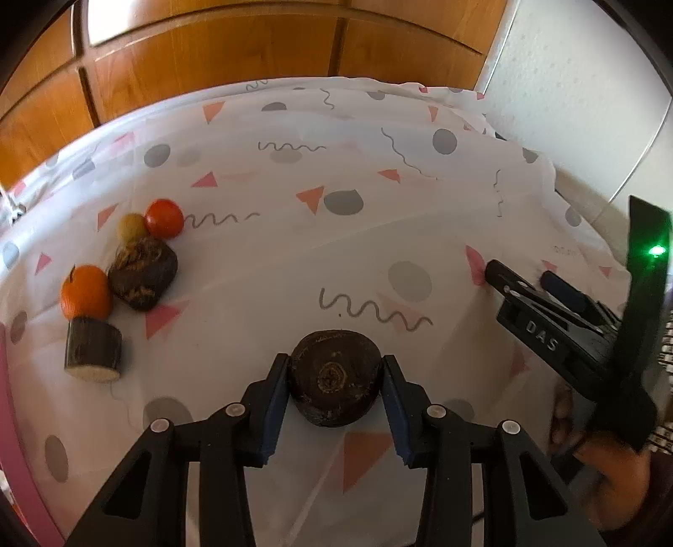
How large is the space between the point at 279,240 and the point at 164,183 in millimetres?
136

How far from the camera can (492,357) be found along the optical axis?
140mm

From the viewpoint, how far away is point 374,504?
91 mm

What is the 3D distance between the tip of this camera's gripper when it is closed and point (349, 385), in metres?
0.031

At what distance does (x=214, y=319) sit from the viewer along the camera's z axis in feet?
0.427

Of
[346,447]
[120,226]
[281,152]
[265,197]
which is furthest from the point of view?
[281,152]

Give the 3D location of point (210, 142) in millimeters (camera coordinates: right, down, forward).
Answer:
(-128, -156, 211)

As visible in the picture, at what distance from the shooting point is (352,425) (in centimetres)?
11.1

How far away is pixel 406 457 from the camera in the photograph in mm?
65

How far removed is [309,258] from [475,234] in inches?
5.77

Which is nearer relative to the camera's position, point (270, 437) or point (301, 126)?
point (270, 437)

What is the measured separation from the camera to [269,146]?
8.77 inches

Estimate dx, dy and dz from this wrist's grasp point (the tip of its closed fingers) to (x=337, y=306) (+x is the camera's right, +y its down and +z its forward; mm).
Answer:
(2, -27, 16)

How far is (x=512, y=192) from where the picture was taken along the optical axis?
0.814 ft

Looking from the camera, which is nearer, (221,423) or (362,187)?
(221,423)

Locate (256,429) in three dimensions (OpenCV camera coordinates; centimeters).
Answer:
(-2.4, 4.2, 7.0)

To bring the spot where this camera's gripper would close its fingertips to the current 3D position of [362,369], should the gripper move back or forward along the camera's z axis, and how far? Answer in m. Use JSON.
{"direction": "back", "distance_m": 0.026}

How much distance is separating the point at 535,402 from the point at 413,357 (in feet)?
0.334

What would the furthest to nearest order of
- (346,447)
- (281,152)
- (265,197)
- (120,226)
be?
(281,152), (265,197), (120,226), (346,447)

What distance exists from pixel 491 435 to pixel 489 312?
0.379 feet

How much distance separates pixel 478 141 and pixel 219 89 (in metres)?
0.352

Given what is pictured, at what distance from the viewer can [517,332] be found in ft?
0.374

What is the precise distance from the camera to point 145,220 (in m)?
0.136

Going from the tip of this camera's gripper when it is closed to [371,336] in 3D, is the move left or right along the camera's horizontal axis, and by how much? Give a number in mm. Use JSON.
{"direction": "right", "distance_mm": 20}

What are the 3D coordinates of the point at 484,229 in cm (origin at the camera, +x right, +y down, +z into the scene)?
(13.8, -5.9, 20.4)

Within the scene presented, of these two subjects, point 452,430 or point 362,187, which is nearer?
point 452,430

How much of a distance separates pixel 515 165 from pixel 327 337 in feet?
1.052
